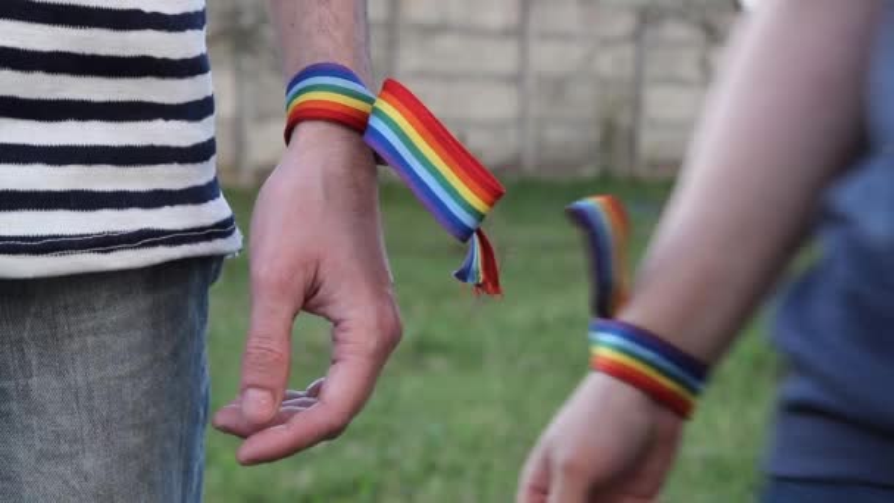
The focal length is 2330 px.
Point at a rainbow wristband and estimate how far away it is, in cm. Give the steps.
Location: (409, 155)
Edges: (309, 66), (500, 290)
Apparent span = √((500 - 309)² + (290 - 66)²) = 294 px
Physical span ≈ 15.5 cm
Depth = focal length × physical span / apparent span = 2330 × 15.5 / 294 = 122.8 cm
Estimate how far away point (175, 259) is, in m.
1.244
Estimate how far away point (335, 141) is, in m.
1.263
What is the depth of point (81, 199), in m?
1.209
